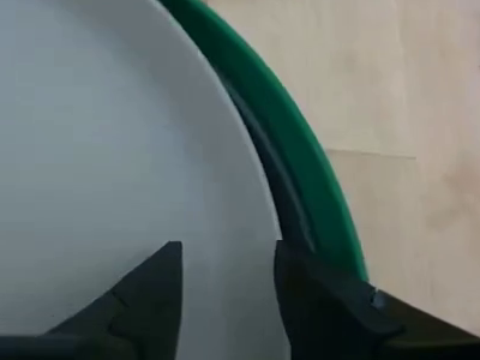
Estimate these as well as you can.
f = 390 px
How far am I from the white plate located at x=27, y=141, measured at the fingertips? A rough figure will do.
0.07 m

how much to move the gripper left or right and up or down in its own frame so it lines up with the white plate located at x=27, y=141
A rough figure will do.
left: 0.06 m; up: 0.03 m

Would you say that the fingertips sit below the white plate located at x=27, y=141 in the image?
yes

